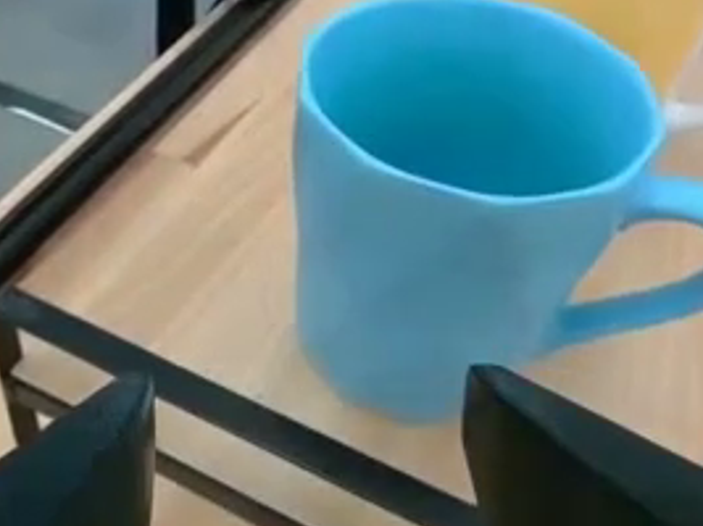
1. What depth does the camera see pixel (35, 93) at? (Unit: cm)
188.7 centimetres from the camera.
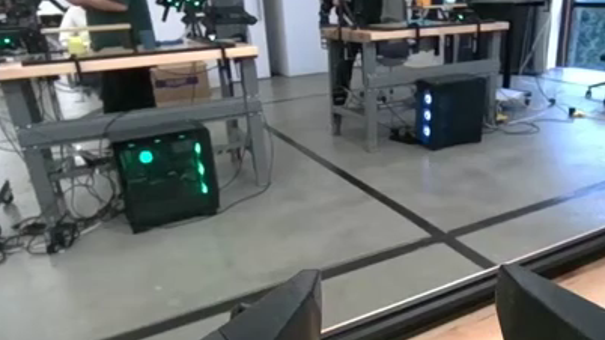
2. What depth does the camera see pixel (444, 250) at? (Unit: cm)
211.1 centimetres from the camera.
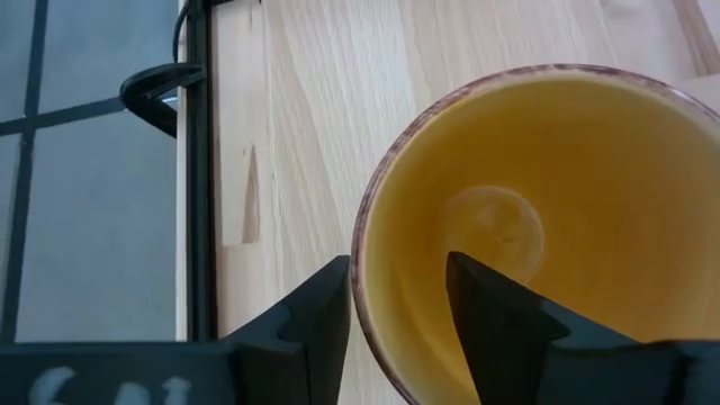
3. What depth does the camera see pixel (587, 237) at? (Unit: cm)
11.7 centimetres from the camera.
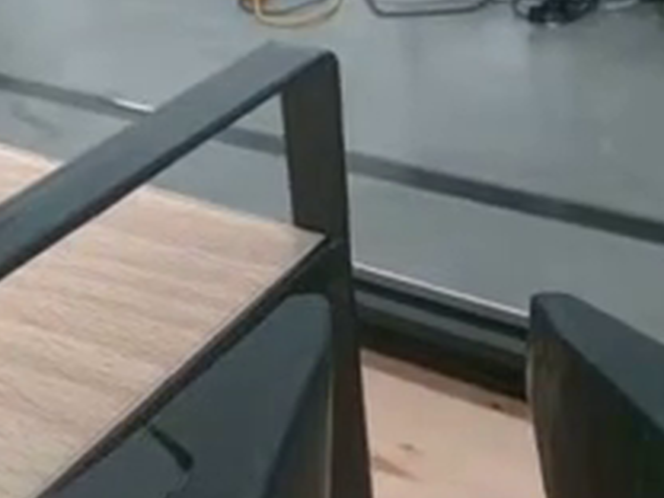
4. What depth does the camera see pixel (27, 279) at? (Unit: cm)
16.9 centimetres from the camera.
